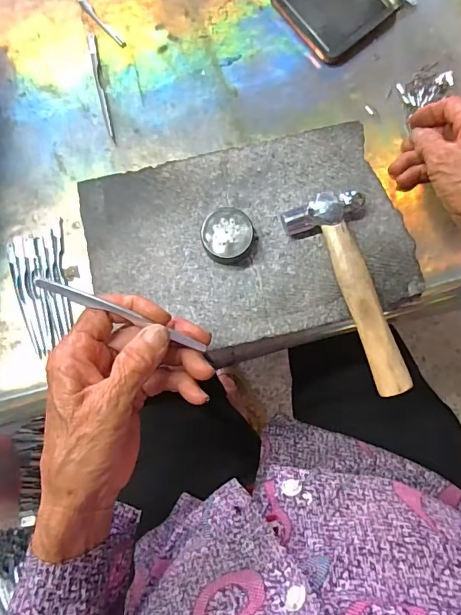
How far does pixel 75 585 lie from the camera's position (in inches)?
9.65

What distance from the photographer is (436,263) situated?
0.396 meters

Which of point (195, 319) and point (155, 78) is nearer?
point (195, 319)

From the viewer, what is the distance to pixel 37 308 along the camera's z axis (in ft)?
1.323

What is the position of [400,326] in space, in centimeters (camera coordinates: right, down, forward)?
(36.3, 4.1, 94.7)

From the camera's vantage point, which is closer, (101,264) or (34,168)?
(101,264)

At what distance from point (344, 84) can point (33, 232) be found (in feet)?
1.059

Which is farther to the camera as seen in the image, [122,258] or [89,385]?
[122,258]

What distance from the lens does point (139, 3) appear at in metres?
0.438

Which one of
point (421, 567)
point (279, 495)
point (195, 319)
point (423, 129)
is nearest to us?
point (421, 567)

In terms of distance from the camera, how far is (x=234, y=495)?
1.025ft

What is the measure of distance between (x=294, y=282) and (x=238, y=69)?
0.230m

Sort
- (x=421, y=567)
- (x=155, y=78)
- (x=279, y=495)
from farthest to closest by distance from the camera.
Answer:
(x=155, y=78) > (x=279, y=495) > (x=421, y=567)

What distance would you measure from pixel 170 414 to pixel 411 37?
0.445m

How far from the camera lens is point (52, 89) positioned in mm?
430

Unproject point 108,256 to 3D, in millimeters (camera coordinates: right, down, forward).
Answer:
(-94, -39, 344)

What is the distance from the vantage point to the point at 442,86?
1.378 feet

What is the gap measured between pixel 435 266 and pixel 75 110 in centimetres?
36.2

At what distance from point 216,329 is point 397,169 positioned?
221mm

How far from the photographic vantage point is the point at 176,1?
1.440 feet

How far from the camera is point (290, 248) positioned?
0.341 meters

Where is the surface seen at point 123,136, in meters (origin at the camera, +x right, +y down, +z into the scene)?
(-0.100, -0.160, 0.419)

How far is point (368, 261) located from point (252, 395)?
0.640m
